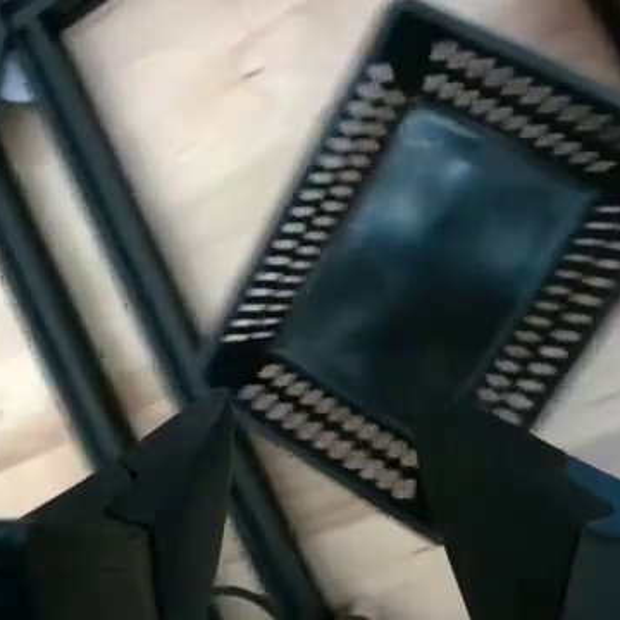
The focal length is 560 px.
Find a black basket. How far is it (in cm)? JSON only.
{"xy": [496, 183], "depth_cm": 22.6}
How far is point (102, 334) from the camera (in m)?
0.277
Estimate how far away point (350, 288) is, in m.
0.245
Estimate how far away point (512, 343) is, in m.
0.225
